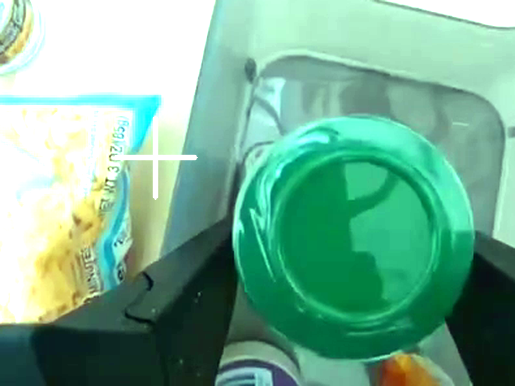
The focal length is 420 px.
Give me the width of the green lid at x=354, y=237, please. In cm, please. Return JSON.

{"result_cm": 4.4}

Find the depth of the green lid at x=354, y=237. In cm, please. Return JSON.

{"result_cm": 7.5}

